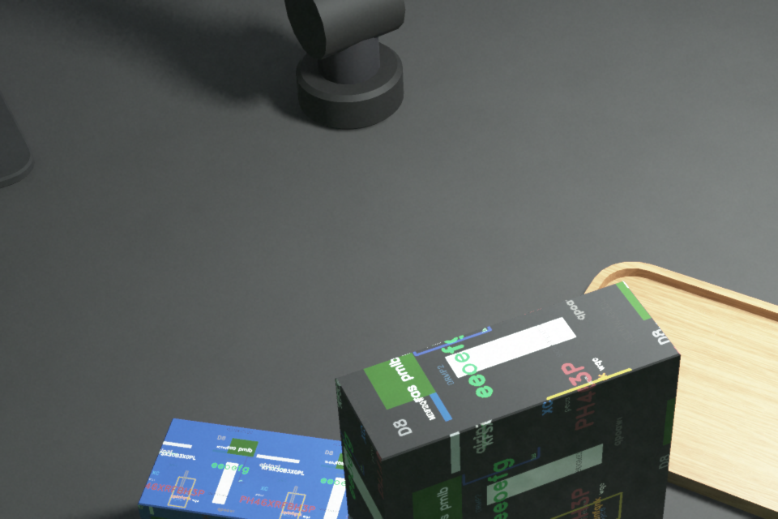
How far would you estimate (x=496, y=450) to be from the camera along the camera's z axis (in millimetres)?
861

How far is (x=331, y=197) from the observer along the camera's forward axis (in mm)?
1311

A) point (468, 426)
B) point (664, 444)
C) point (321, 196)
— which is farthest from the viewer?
point (321, 196)

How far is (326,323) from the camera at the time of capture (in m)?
1.21

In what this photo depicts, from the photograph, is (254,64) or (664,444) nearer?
(664,444)

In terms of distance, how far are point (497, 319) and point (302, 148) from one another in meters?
0.25

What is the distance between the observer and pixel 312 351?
1.19m

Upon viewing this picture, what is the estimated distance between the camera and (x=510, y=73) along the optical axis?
1.42 meters

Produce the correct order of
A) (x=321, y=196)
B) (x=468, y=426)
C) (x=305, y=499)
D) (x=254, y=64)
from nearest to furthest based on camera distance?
1. (x=468, y=426)
2. (x=305, y=499)
3. (x=321, y=196)
4. (x=254, y=64)

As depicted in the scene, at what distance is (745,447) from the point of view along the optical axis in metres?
1.10

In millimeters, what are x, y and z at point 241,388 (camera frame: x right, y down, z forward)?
(-103, 90, 1166)

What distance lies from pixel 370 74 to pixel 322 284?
0.21 meters

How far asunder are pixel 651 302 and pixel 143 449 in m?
0.38

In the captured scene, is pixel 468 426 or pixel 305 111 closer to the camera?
pixel 468 426

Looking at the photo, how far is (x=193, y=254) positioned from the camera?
1270mm

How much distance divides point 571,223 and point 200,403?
1.056 feet

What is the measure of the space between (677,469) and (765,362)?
0.12m

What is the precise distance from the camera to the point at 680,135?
1.35 m

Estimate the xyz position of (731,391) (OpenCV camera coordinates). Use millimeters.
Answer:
(234, 90, 1140)

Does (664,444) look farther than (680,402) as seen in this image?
No

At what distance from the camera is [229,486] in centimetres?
100.6

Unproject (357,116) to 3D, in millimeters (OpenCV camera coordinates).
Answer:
(-25, -116, 1359)

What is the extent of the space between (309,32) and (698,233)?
0.34 metres
